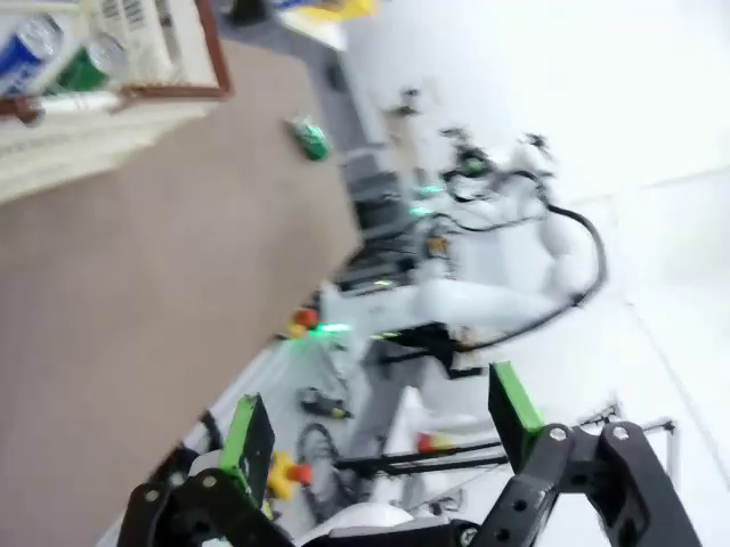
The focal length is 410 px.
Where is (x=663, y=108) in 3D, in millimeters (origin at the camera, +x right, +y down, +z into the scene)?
(3046, -1756, 3170)

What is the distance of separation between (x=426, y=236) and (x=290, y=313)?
228.3 centimetres

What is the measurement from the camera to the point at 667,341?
3049mm

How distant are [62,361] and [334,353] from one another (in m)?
0.837

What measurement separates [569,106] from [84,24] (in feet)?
13.877

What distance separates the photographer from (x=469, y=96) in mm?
3840

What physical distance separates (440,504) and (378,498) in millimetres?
469

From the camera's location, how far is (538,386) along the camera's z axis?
3.387m

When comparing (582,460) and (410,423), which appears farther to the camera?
(410,423)

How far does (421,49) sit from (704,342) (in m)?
3.967

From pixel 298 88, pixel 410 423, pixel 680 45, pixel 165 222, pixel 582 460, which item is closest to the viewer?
pixel 582 460

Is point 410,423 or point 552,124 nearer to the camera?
point 410,423

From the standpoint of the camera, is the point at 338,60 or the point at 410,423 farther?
the point at 338,60

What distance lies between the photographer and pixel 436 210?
2.850 metres

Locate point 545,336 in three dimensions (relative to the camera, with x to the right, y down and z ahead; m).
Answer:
(1.902, 0.594, 4.044)

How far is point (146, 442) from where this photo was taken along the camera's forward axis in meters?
0.411

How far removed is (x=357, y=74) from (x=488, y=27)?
1496mm

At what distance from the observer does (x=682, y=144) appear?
3.221 m

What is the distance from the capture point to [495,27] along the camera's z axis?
347.8cm

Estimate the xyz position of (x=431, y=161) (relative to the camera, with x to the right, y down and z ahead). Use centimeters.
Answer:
(70.3, -126.3, 421.0)

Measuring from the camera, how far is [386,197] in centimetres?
308.5

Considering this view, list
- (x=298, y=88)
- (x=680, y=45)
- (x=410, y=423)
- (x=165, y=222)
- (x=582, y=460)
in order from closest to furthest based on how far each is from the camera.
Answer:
(x=582, y=460)
(x=165, y=222)
(x=298, y=88)
(x=410, y=423)
(x=680, y=45)

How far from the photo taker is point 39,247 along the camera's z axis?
33.1 cm
